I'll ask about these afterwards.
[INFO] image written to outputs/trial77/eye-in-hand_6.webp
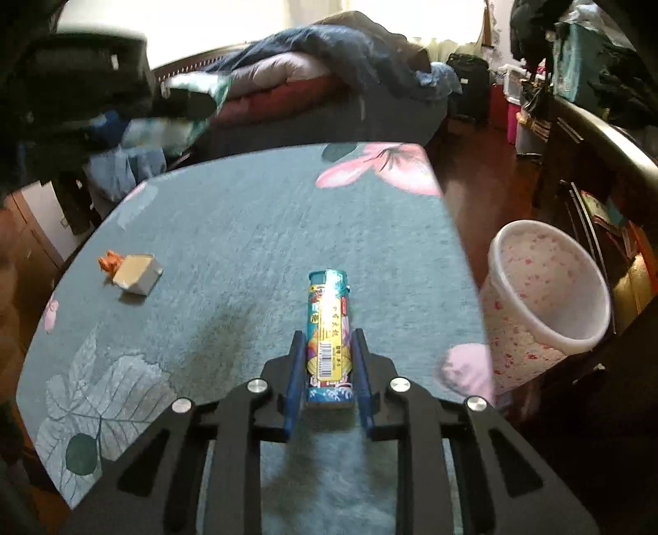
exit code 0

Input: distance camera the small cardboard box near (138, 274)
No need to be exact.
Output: Close to 18 cm.
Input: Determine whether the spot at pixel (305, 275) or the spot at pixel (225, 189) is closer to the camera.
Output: The spot at pixel (305, 275), it seems.
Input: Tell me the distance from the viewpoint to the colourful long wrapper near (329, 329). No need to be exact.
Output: Approximately 12 cm.
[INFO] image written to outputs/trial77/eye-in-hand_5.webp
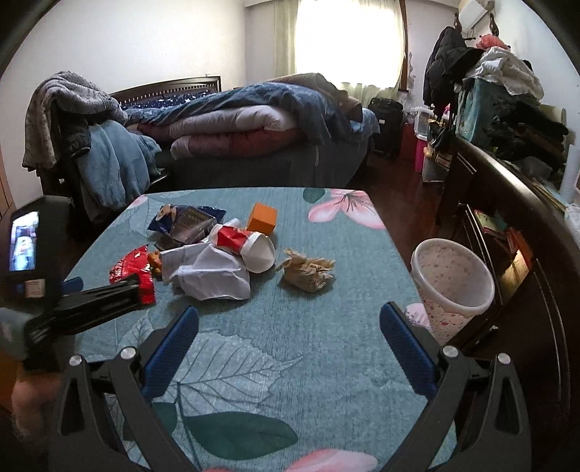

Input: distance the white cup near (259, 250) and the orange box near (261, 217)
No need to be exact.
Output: 7 cm
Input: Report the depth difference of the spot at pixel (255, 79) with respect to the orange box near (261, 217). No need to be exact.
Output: It's 249 cm farther away.
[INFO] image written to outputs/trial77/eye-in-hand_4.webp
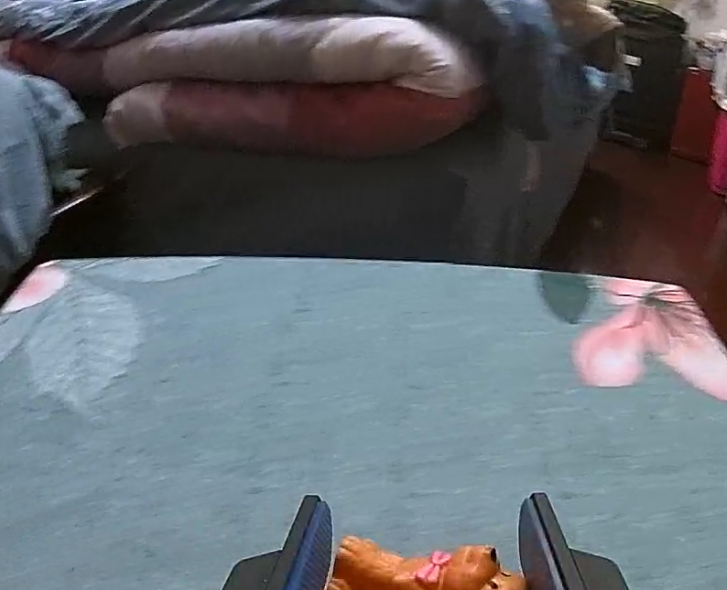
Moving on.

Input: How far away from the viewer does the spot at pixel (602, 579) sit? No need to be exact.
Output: It's roughly 7 cm from the lens.
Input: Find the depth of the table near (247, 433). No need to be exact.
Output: I'd say 29 cm.
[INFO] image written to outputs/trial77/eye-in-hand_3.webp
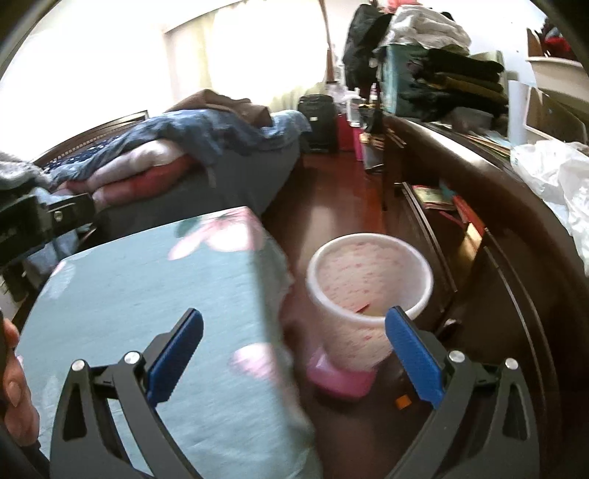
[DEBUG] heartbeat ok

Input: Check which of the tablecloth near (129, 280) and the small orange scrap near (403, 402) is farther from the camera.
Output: The small orange scrap is deeper.
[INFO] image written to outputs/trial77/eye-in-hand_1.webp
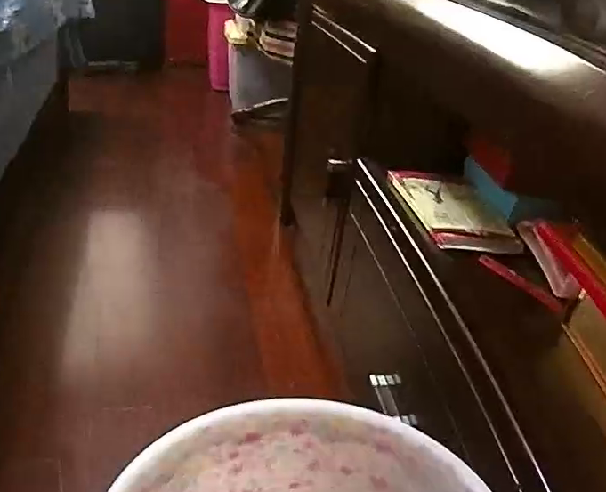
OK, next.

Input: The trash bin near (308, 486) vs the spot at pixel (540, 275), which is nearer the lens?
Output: The closer one is the trash bin near (308, 486).
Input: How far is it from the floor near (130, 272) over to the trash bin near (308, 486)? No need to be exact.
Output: Best guess: 89 cm.
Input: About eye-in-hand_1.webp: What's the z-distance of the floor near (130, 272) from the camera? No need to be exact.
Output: It's about 113 cm away.
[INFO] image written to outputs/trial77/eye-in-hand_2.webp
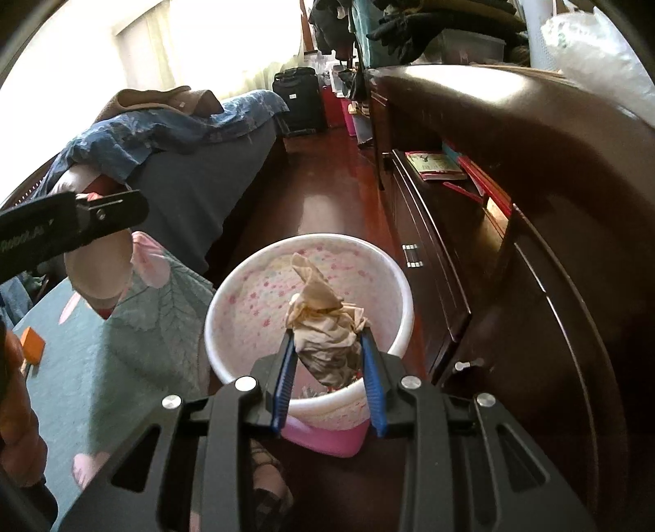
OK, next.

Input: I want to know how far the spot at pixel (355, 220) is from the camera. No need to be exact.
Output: The camera is 111 cm from the spot at pixel (355, 220).
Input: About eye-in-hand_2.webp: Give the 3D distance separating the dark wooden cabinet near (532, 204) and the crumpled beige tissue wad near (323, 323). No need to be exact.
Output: Roughly 16 cm.
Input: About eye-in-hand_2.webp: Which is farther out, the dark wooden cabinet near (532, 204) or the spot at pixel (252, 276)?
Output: That's the spot at pixel (252, 276).
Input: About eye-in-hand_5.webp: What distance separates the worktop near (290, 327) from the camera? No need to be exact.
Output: It's roughly 21 cm from the lens.
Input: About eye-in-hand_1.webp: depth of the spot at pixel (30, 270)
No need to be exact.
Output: It's about 111 cm away.
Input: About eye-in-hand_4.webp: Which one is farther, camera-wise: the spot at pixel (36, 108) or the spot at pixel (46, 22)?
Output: The spot at pixel (46, 22).
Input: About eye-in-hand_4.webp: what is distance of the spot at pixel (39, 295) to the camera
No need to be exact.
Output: Roughly 41 cm.
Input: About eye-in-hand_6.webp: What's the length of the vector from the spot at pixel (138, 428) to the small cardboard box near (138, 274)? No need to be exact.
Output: Straight line: 13 cm.
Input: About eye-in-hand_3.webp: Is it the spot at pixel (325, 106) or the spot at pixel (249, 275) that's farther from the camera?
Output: My answer is the spot at pixel (325, 106).
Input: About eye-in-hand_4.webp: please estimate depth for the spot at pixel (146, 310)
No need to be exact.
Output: Close to 39 cm.
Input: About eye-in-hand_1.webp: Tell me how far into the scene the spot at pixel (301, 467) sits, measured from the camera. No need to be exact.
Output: 31 cm.
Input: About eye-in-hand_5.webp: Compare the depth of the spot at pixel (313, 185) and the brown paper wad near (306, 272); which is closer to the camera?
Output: Looks like the brown paper wad near (306, 272).
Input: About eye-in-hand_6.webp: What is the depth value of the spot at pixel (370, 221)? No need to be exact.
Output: Approximately 21 cm.
